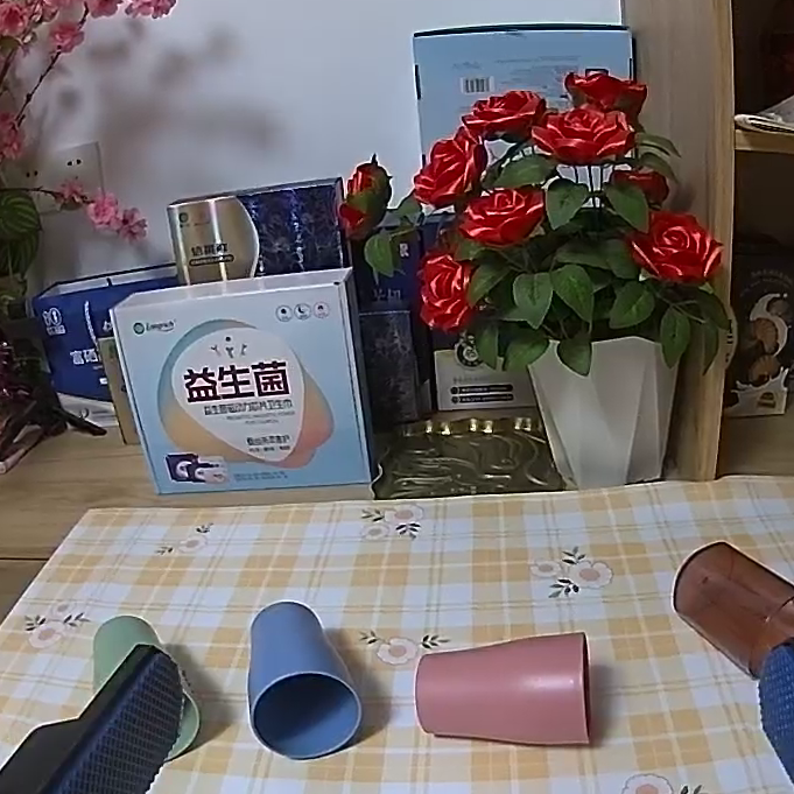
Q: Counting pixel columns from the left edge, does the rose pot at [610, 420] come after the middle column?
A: yes
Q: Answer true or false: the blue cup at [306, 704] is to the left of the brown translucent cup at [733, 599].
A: true
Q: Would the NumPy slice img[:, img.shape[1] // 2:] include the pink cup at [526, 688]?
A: yes
